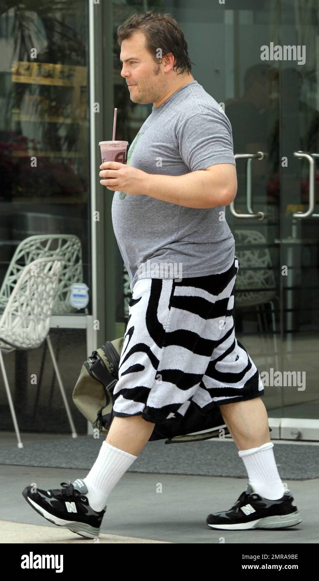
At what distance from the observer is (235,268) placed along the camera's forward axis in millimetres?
7449

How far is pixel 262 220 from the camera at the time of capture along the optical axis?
11.4 metres

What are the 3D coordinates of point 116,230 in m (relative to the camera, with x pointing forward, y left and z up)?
(7.43, 0.15, 0.21)

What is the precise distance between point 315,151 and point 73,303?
1.84 m

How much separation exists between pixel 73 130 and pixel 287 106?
1.44 metres

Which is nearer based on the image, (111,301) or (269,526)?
(269,526)

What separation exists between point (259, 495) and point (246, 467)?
0.11 meters

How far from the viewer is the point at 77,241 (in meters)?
12.1

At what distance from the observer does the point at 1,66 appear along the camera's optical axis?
40.1 ft

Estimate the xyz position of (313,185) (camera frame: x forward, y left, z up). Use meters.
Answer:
(11.09, -0.79, 0.54)

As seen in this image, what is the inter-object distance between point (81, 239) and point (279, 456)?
7.42ft

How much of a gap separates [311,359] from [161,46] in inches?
172

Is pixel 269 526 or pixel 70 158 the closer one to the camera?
pixel 269 526

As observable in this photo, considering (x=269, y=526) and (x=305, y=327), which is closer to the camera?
(x=269, y=526)

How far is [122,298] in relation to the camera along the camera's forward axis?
39.8 feet

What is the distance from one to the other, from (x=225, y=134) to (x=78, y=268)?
519 cm

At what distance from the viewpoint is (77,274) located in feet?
40.0

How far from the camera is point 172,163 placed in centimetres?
719

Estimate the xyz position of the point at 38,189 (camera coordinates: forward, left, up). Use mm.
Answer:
(12141, 680, 570)

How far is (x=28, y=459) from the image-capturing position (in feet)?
35.3

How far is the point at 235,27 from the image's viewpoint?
37.0ft
